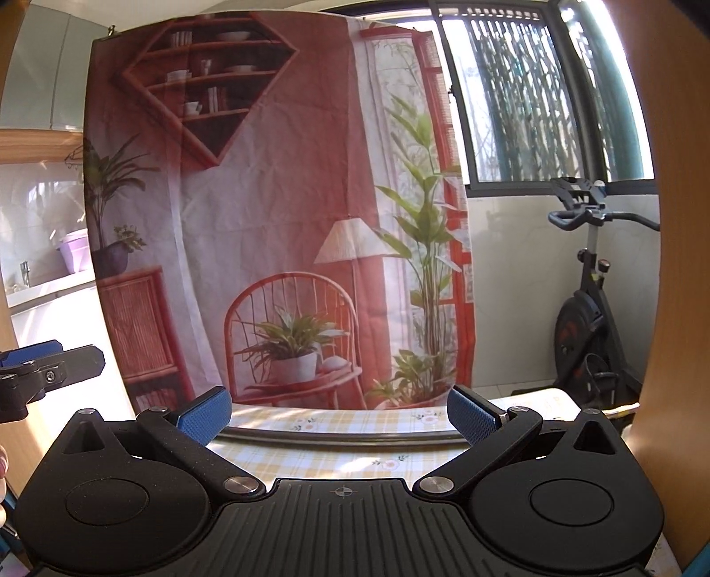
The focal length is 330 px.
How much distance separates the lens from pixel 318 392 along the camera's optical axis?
102.4 cm

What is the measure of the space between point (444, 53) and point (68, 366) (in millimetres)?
2068

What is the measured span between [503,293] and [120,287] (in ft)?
5.165

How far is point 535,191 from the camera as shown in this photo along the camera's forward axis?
137.6 centimetres

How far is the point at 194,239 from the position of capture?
81.5cm

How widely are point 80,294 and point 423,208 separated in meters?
1.424

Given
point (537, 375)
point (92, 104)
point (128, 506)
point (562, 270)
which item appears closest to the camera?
point (128, 506)

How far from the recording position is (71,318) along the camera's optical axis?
3.494ft

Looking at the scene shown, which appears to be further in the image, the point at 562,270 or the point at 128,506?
the point at 562,270

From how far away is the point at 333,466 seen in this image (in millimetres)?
574

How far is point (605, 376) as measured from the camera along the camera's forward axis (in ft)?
2.364

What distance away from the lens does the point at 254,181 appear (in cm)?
84.5

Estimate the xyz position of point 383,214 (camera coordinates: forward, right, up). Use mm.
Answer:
(1000, 135, 299)

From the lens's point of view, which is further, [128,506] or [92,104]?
[92,104]

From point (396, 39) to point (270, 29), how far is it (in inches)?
18.20

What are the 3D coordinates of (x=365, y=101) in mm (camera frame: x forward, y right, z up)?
(913, 82, 668)

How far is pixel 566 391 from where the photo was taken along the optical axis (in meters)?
1.197

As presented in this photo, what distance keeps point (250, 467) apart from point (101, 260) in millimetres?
660

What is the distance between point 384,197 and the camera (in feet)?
3.257

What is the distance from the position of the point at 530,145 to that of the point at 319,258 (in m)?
1.361

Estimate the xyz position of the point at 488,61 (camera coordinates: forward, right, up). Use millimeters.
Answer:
(1318, 826, 1380)

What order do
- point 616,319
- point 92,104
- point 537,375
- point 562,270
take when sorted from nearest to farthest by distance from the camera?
1. point 92,104
2. point 616,319
3. point 562,270
4. point 537,375

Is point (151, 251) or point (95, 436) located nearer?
point (95, 436)
